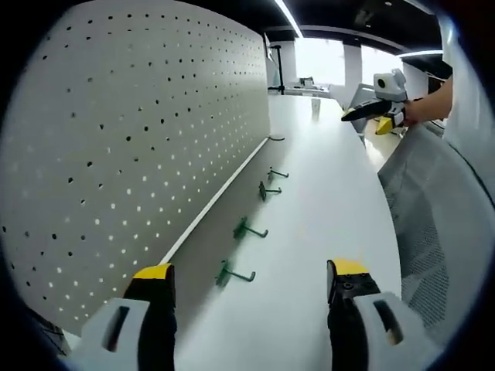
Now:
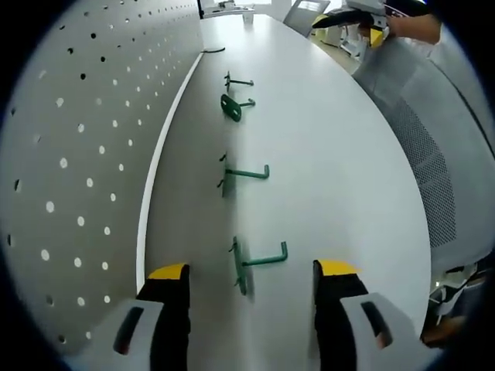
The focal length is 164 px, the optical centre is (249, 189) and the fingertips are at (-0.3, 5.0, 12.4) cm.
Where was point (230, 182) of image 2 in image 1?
[242, 233]
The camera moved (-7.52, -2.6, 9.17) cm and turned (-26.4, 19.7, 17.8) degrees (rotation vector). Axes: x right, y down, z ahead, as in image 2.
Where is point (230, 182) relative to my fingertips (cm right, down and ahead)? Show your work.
Match in image 1: (242, 233)
Lens distortion: small
Without the rotation = (242, 233) rotated by (26.4, -19.7, -17.8) degrees = (186, 166)
Shift in x = 186 - 230 = -44 px
Pixels from centre = 186 - 249 = -63 px
Depth = (focal length * move right - pixels from centre * move ahead) / shift = (164 * (-7.52) - (-63) * 9.17) / (-44) = (-1233.28 - (-577.71)) / (-44) = -655.57 / (-44) = 14.9 cm
Right of the camera = (x - centre x) * depth / focal length = (230 - 249) * 14.9 / 164 = -1.7 cm
Down from the camera = (y - centre y) * depth / focal length = (182 - 189) * 14.9 / 164 = -0.6 cm
Offset = (right, down, depth) - fingertips = (-1.7, -0.6, 14.9) - (-0.3, 5.0, 12.4) = (-1.4, -5.6, 2.5) cm
Between the fingers? no
